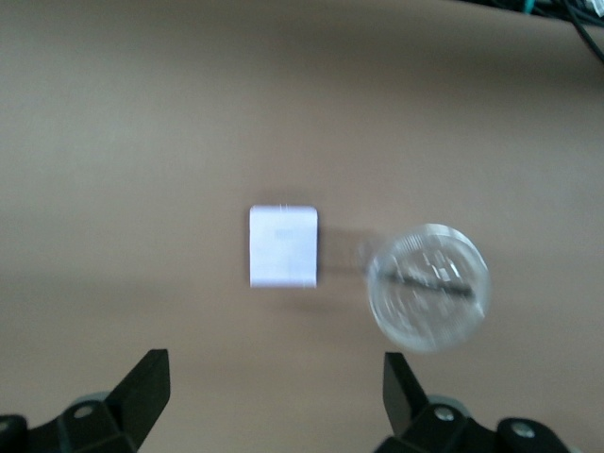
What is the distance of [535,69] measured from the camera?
42.4cm

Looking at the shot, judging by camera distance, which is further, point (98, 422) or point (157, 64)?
point (157, 64)

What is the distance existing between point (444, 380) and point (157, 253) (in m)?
0.377

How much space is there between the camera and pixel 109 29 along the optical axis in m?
0.388

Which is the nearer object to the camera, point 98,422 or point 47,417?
point 98,422

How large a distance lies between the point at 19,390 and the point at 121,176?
272 millimetres

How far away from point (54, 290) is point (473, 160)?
0.503 metres

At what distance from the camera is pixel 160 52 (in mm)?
394

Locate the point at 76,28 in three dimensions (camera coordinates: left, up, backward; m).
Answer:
(0.243, 0.212, -0.386)

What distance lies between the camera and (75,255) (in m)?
0.405

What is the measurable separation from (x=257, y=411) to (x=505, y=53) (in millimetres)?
513

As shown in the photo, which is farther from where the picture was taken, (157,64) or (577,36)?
(577,36)

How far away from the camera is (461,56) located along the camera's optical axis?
417 mm

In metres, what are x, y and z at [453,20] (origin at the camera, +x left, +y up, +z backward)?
(-0.170, 0.237, -0.412)

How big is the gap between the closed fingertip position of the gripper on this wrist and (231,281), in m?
0.267

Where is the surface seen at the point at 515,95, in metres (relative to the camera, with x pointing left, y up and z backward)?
(-0.248, 0.155, -0.425)

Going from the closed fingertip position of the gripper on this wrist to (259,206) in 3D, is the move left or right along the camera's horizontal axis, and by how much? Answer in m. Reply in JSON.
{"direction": "left", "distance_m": 0.041}

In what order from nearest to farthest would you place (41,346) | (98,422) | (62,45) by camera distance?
1. (98,422)
2. (62,45)
3. (41,346)

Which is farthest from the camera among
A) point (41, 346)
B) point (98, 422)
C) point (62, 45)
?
point (41, 346)

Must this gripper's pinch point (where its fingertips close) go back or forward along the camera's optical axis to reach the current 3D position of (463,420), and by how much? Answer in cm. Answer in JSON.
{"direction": "back", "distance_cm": 6.2}

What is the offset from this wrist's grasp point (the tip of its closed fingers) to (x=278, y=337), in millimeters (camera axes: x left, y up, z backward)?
(19, -69, -266)

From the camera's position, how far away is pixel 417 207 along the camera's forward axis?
16.83 inches

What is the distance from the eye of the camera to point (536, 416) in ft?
1.508

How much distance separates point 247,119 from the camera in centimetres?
40.6

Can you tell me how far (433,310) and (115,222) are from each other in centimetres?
34.2

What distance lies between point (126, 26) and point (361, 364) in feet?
1.523

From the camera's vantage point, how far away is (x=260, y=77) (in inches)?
15.88
